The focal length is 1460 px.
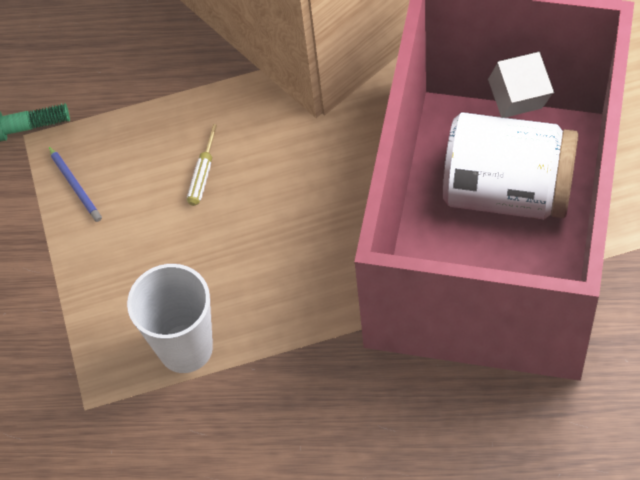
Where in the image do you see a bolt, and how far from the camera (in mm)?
(32, 119), 1476 mm

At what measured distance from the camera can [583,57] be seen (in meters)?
1.378

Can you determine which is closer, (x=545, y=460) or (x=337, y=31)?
(x=545, y=460)

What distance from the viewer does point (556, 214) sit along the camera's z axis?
53.45 inches

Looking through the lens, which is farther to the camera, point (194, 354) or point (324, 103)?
point (324, 103)

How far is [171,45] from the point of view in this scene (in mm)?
1535

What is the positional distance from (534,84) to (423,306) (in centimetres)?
24.3

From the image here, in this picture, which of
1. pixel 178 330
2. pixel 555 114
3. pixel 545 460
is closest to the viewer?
pixel 545 460

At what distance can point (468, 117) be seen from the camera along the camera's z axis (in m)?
1.364

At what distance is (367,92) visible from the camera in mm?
1488

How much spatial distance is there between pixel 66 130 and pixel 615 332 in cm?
58.6

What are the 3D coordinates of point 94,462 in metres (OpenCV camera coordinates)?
(-0.203, 0.201, 1.315)

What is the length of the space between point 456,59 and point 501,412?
35.0cm

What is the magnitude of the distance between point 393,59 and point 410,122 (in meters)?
0.153

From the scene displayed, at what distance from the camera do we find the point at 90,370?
4.459ft

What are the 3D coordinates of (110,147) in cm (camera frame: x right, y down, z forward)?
(-21.2, -9.4, 147.8)

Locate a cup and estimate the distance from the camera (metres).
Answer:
(173, 312), 1.350 metres

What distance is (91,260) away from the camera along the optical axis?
1416 mm

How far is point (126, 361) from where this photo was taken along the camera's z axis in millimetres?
1361
